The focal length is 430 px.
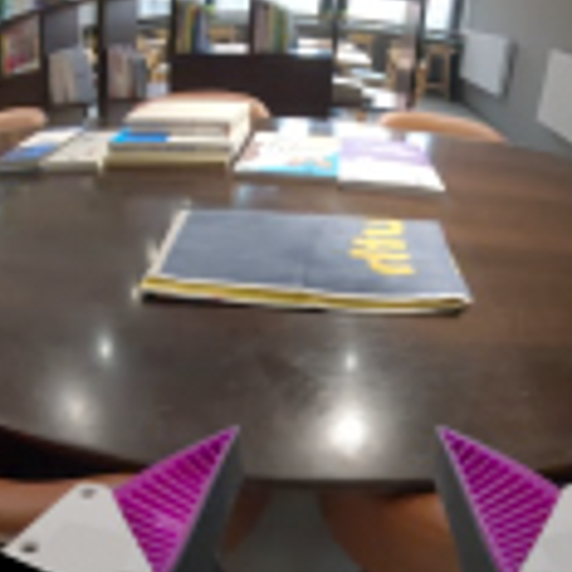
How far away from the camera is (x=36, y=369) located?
36.7 centimetres

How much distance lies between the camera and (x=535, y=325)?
0.44 meters

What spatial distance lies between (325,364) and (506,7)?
5130 millimetres

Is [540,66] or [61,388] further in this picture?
[540,66]

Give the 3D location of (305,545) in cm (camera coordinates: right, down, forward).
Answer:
(3.4, 71.4, 102.2)

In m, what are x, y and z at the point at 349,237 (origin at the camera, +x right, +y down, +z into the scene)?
(0.082, -0.064, 0.553)

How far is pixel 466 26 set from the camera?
15.769 ft

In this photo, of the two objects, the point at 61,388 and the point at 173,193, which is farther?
the point at 173,193

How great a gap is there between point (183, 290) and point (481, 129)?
105.7 cm

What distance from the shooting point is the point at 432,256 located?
1.720 feet

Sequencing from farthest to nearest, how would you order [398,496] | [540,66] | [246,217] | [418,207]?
[540,66]
[418,207]
[246,217]
[398,496]

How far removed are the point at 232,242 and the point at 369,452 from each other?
0.32 meters

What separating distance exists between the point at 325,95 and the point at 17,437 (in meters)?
1.77

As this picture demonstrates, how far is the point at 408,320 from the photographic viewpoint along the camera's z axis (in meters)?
0.45

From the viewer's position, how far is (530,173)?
0.87 metres

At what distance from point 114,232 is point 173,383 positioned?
0.981 ft

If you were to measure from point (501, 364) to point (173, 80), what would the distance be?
186.4 centimetres

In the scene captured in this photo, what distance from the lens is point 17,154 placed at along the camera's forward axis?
80.2 cm

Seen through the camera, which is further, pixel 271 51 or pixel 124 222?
pixel 271 51

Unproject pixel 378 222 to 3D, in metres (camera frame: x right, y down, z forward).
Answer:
(0.129, -0.089, 0.586)

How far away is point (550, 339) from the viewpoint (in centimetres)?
42.0

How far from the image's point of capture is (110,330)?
41.8cm

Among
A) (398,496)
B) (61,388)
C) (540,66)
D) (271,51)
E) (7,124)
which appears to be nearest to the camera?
(398,496)
